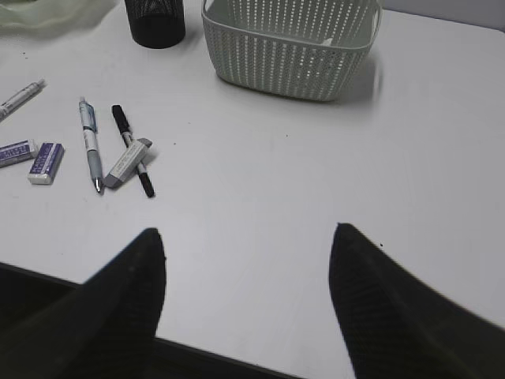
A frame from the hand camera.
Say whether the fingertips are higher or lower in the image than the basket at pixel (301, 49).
The fingertips are lower in the image.
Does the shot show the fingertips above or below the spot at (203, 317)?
The fingertips appear above the spot at (203, 317) in the shot.
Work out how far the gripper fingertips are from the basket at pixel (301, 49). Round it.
The fingertips are 34 centimeters from the basket at pixel (301, 49).
